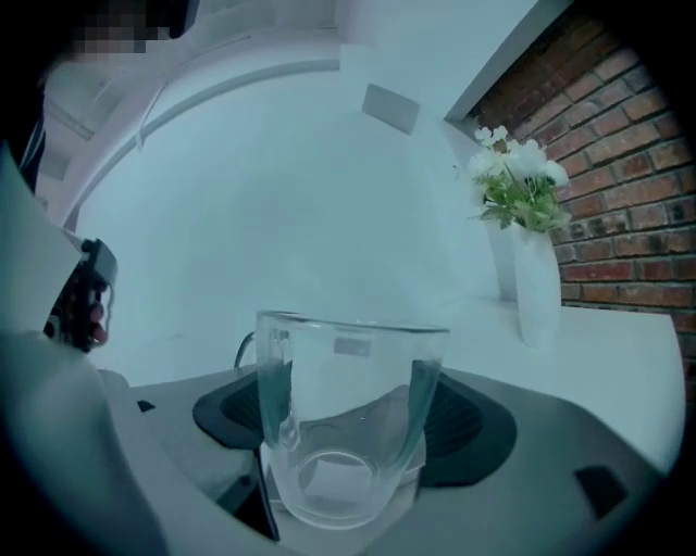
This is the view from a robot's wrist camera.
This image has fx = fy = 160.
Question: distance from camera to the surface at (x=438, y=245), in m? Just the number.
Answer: 0.516

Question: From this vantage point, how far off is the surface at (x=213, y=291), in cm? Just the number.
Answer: 42.5

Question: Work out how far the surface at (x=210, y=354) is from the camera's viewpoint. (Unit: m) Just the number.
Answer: 0.409

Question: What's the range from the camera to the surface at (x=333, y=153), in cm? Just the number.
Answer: 49.0

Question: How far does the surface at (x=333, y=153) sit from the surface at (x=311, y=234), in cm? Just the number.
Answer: 31.0

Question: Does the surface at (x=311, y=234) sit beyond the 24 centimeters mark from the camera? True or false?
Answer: True

